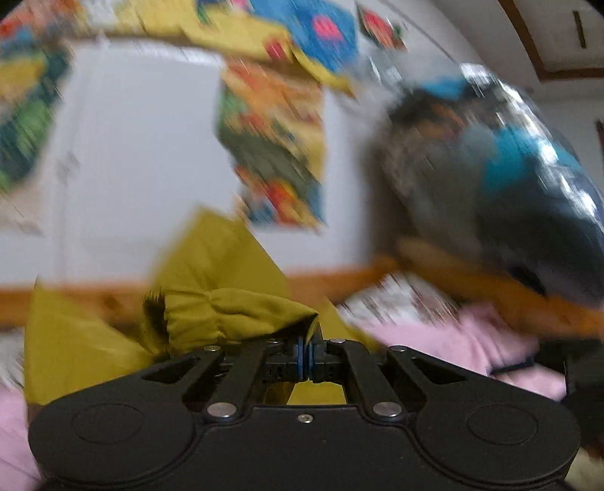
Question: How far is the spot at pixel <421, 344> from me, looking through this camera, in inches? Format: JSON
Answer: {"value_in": 14.8}

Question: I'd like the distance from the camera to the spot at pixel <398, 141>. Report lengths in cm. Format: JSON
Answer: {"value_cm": 58.0}

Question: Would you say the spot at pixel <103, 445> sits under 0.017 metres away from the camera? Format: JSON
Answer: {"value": false}

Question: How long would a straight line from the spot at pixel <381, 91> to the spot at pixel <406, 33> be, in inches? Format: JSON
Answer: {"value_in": 19.8}

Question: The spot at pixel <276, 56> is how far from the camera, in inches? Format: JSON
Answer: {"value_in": 19.8}

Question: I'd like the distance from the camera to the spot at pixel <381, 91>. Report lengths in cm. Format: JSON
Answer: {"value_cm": 66.0}

